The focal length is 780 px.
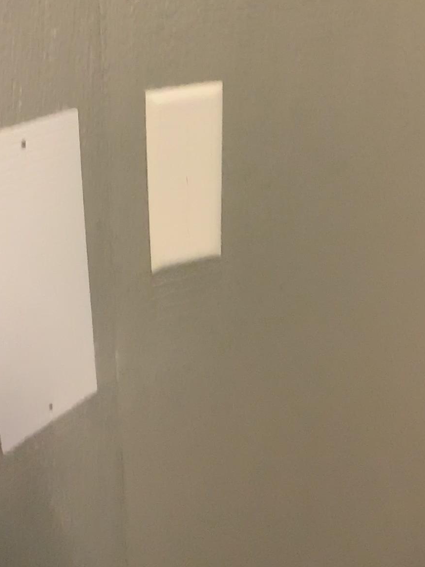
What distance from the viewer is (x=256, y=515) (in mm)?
1182

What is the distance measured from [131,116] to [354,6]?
286 millimetres

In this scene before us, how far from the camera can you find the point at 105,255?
825mm

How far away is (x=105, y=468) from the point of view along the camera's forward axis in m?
0.98

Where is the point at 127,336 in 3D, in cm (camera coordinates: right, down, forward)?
(-10, 6, 90)

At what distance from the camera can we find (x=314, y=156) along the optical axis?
912 mm

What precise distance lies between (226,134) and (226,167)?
38 millimetres

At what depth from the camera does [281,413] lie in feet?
3.58

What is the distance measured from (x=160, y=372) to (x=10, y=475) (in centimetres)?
21

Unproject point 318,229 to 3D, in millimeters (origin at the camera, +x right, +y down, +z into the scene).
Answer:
(131, -66, 966)

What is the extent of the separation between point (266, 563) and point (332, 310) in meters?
0.44

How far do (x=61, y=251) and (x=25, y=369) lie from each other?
0.42 feet

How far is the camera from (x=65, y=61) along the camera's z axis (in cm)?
69

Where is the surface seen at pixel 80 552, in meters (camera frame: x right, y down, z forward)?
(-0.16, 0.33, 1.00)

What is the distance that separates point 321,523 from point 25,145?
831mm

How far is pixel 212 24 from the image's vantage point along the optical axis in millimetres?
770

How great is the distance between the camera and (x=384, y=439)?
1.22 m

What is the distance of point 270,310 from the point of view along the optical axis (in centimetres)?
98
